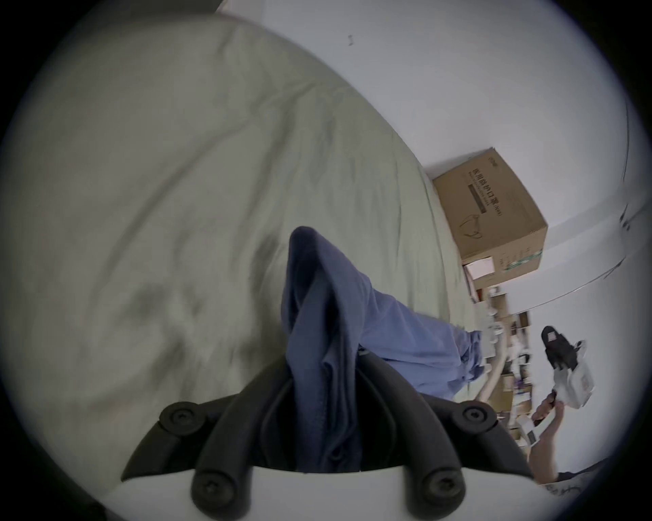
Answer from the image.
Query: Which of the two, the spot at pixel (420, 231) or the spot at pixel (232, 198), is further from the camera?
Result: Of the spot at pixel (420, 231) and the spot at pixel (232, 198), the camera is farther from the spot at pixel (420, 231).
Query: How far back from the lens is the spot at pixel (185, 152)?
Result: In camera coordinates, the spot at pixel (185, 152) has a depth of 0.101 m.
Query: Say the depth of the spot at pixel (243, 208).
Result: From the lens, the spot at pixel (243, 208) is about 0.126 m away.
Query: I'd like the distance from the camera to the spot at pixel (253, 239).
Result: In camera coordinates, the spot at pixel (253, 239) has a depth of 0.124 m.
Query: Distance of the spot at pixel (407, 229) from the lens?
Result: The range from the camera to the spot at pixel (407, 229) is 0.335 m.
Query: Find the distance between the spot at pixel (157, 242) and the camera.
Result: The spot at pixel (157, 242) has a depth from the camera of 0.081 m.
